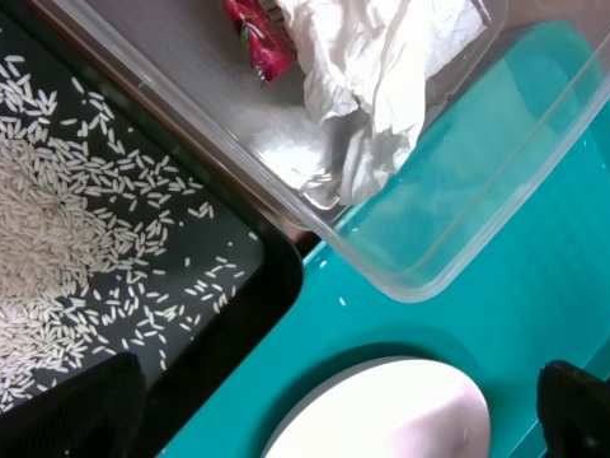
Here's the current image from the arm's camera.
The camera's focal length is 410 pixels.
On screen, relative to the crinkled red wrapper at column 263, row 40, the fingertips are lower.
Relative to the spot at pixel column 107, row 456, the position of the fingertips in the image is higher.
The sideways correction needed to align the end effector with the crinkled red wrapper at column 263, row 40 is 3.0 centimetres left.
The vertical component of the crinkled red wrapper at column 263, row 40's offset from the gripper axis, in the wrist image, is 6.8 centimetres up.
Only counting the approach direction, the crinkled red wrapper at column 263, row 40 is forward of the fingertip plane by 10.8 centimetres.
